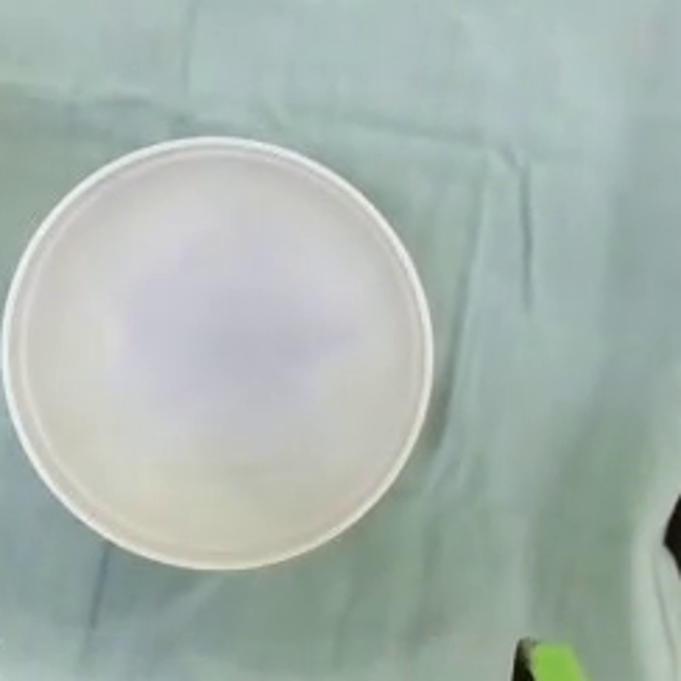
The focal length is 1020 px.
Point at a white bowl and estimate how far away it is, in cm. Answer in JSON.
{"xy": [219, 341], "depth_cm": 30.9}
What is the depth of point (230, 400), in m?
0.310
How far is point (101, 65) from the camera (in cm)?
30.5
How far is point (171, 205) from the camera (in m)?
0.287
